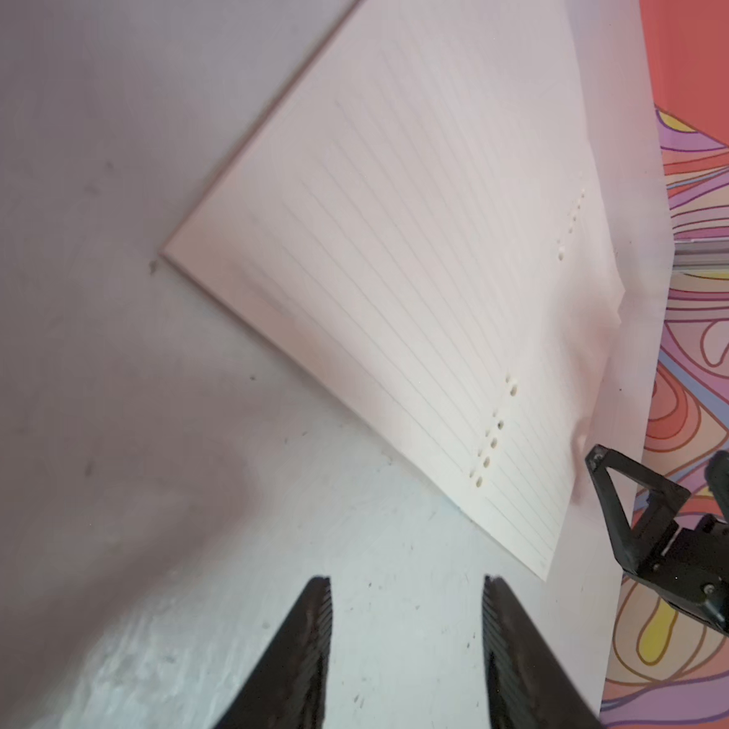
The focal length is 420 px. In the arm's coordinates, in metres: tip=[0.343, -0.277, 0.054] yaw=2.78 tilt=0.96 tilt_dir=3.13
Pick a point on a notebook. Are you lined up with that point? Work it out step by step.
Notebook: pixel (395, 230)
Where the gripper would land if lowered straight down: (296, 541)
Error right in the image ≈ 0.042 m
Error up in the image ≈ 0.083 m
Image right, in the arm's axes = (cos(yaw), sin(yaw)) = (cos(2.78), sin(2.78)) = (-0.935, 0.354)
Image up, in the arm's axes = (-sin(yaw), cos(yaw)) = (-0.354, -0.935)
Move = error right · image right + error up · image up = 0.042 · (-0.935, 0.354) + 0.083 · (-0.354, -0.935) = (-0.069, -0.063) m
Target = tip + move = (0.343, -0.277) + (-0.069, -0.063) = (0.274, -0.340) m
Length of the move = √((-0.069)² + (-0.063)²) = 0.093 m
Lined up (within 0.02 m)? 0.093 ≥ 0.02, so no
